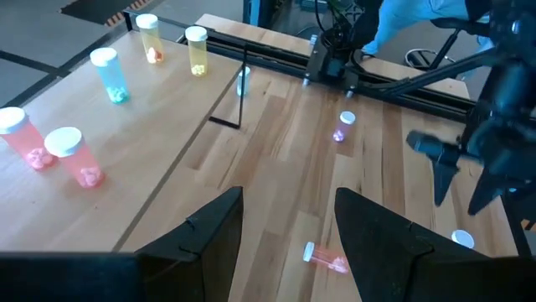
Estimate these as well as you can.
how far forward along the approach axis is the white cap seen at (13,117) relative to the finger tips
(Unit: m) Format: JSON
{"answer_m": 0.127}
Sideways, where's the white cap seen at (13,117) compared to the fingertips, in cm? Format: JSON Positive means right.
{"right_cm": -22.8}
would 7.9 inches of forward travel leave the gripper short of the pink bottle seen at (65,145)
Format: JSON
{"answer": false}
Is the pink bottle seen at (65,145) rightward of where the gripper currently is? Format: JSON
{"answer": false}
